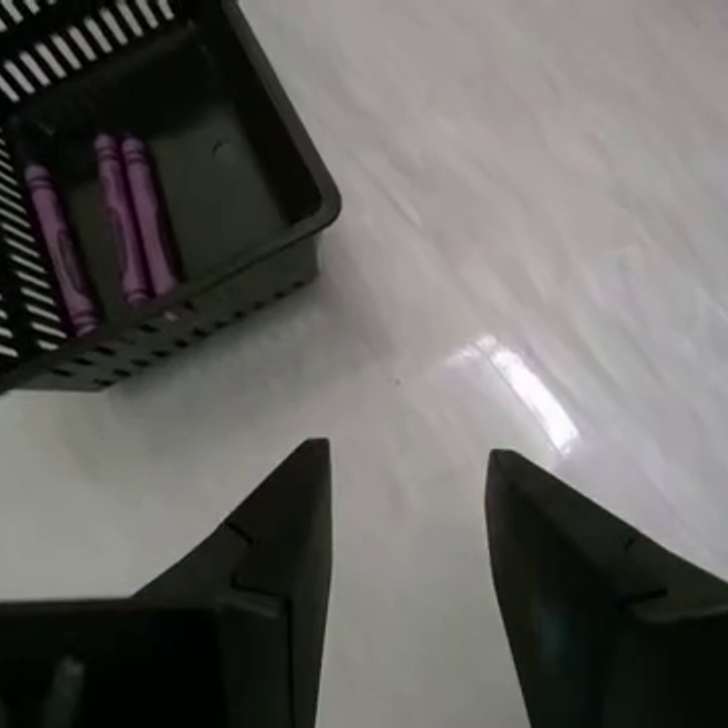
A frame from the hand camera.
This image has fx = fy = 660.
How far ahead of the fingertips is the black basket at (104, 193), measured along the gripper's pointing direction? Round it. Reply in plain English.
The black basket at (104, 193) lies ahead of the gripper tips, along the gripper axis, by 15 centimeters.
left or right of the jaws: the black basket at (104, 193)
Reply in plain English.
In the photo, the black basket at (104, 193) is found to the left of the gripper.
